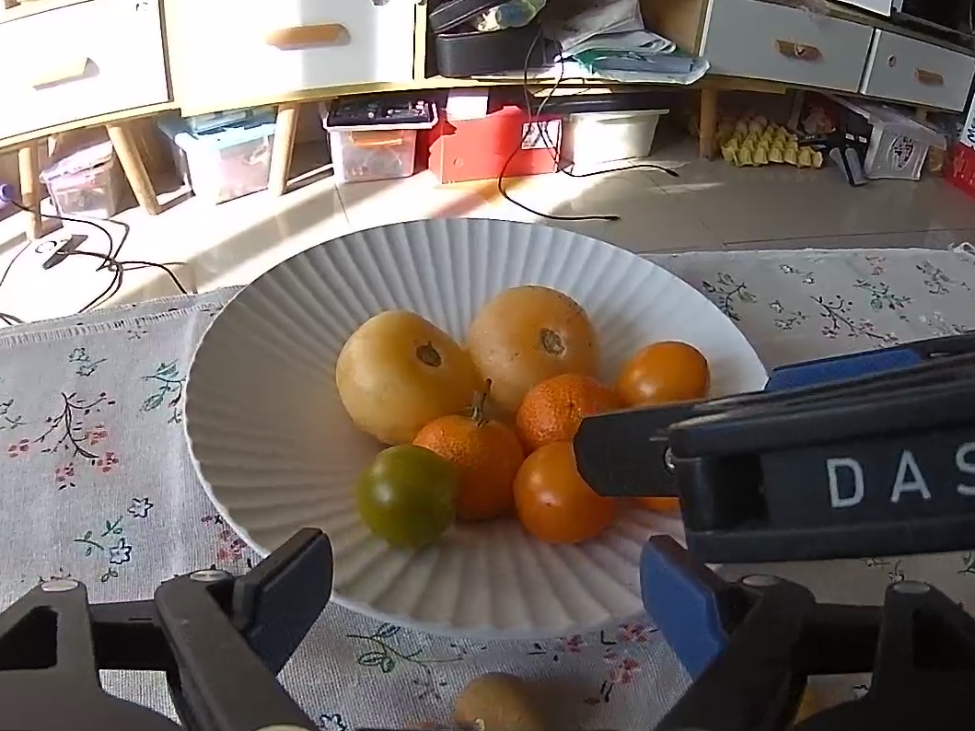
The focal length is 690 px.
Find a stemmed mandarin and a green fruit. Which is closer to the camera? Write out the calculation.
Stemmed mandarin: pixel (470, 462), depth ≈ 20.4 cm
Green fruit: pixel (407, 496), depth ≈ 18.4 cm
Compare the depths: 18.4 < 20.4
Closer: green fruit
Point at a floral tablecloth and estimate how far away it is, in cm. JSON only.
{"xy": [0, 458], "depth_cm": 22.3}
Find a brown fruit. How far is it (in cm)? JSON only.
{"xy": [497, 703], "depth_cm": 16.3}
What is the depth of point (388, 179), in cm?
114.9
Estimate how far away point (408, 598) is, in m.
0.166
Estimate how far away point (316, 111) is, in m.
1.062
